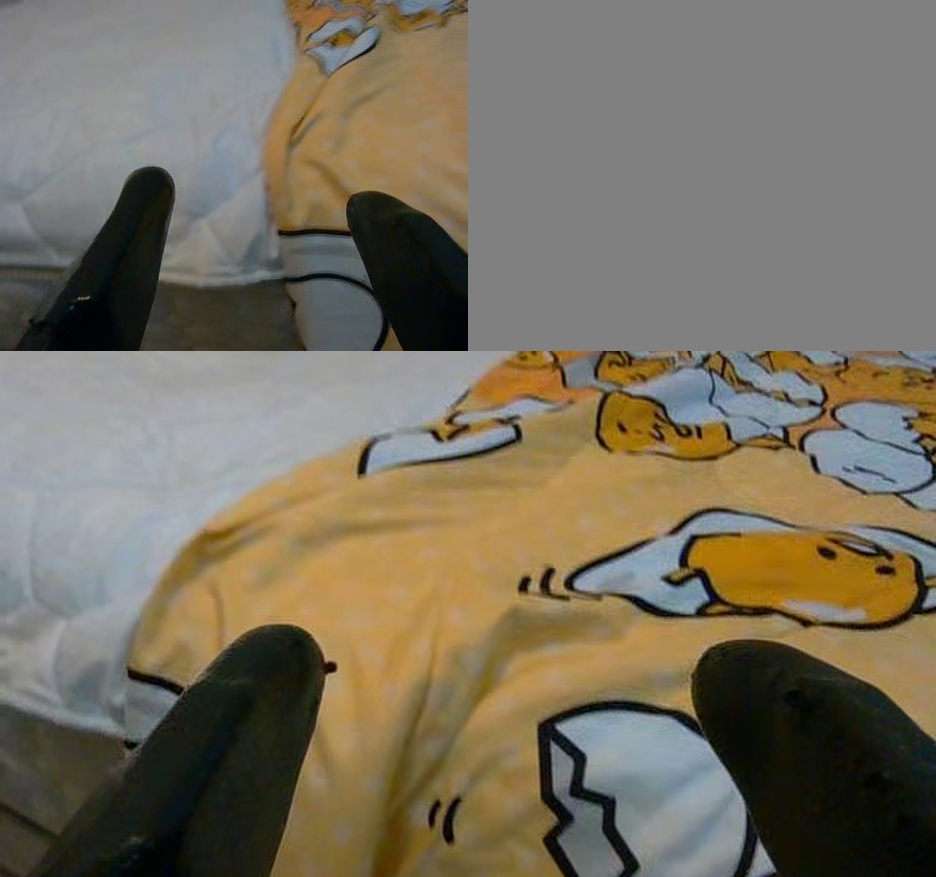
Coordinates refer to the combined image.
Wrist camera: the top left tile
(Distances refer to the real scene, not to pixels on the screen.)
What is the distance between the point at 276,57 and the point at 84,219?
32.1 centimetres

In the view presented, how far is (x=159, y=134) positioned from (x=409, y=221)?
272 mm

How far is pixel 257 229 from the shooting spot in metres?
0.26

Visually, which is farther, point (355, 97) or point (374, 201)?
point (355, 97)

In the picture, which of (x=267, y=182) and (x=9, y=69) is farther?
(x=9, y=69)

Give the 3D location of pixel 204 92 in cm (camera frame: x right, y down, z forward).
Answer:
(-3.9, -10.2, 36.5)

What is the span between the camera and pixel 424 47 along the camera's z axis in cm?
36.5

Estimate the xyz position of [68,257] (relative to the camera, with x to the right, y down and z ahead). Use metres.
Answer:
(-0.164, 0.081, 0.291)

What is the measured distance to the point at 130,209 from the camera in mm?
77

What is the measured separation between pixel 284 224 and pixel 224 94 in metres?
0.18

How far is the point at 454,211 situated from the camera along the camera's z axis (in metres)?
0.22

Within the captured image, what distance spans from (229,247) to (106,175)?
14.0 cm

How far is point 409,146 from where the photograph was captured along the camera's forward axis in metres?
0.24

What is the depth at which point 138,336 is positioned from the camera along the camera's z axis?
0.239 ft

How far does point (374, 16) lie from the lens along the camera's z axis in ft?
1.53

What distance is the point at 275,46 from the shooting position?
0.45m

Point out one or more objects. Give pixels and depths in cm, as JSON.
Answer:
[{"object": "mattress", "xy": [147, 109], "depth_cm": 34.5}]

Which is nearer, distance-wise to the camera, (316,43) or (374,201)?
(374,201)
